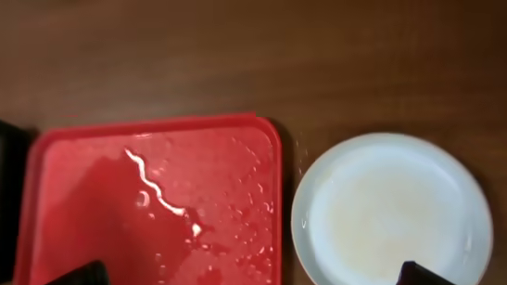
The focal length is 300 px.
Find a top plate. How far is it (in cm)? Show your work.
Pixel: (390, 221)
Edge pixels: (301, 264), (479, 184)
Size in pixels = √((479 - 301)² + (264 - 184)²) = 195 px
Physical size ≈ 19.2 cm
Depth = focal length × physical size / size in pixels = 300 × 19.2 / 195 = 29.5 cm
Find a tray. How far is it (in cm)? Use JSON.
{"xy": [153, 221], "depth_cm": 40.5}
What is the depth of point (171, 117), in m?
0.427
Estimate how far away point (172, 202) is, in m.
0.401
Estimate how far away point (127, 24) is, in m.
0.480
